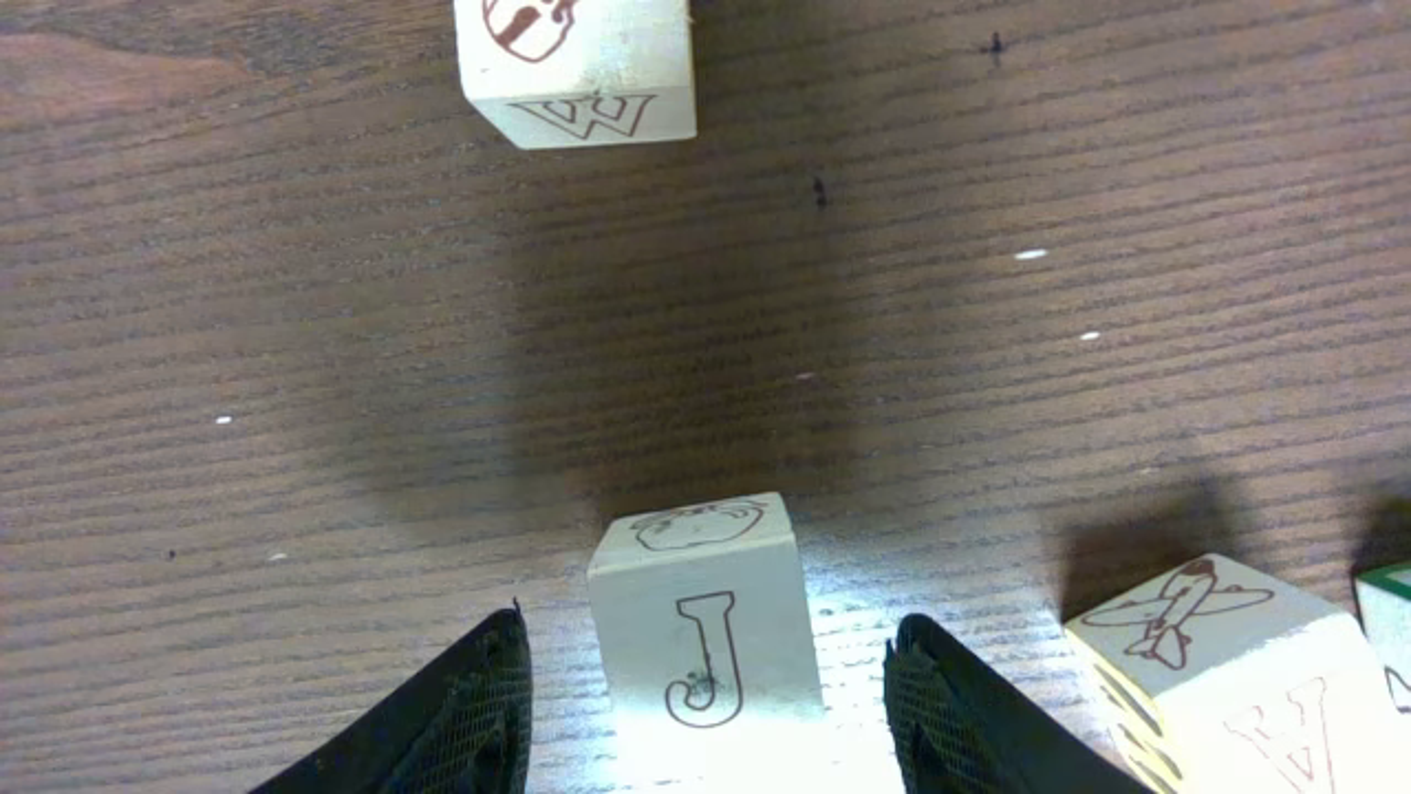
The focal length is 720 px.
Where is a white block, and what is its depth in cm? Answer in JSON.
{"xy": [697, 598], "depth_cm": 9.9}
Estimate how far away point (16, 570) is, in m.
0.131
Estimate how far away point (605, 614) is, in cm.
9.9
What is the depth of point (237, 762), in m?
0.134
